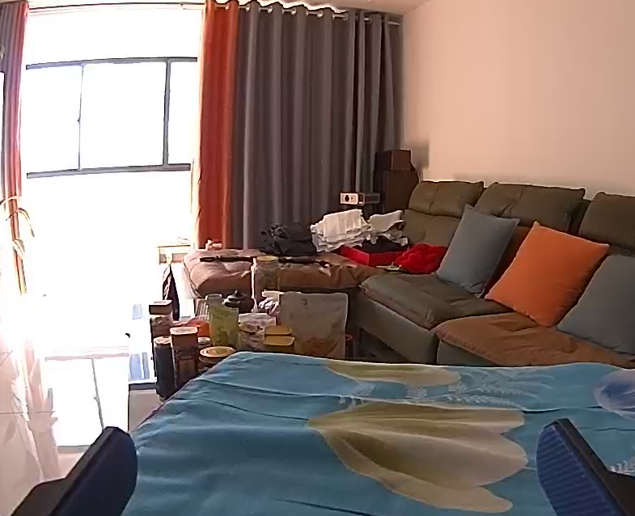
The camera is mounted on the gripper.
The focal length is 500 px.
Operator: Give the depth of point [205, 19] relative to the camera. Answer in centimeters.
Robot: 336.8 cm
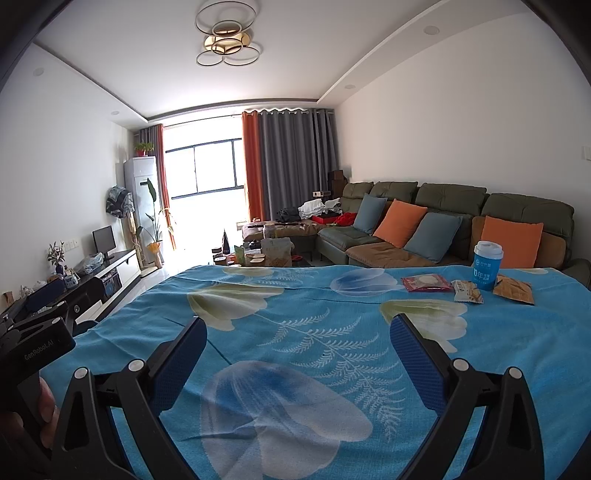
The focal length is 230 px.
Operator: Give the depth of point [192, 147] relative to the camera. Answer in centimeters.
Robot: 332.5 cm
